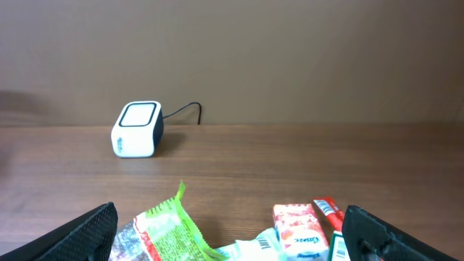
**Question:** Which way should I jog the tool to line it up with the packet at <300, 234>, left or right?
**Answer:** right

**Question:** Up or down, going by the wrist camera, to point the end effector at the packet at <300, 234>?
**Answer:** down

**Question:** How far does the arm still need to advance before the fingertips are even with the packet at <300, 234>? Answer in centimetres. Just the number.
**Answer:** 12

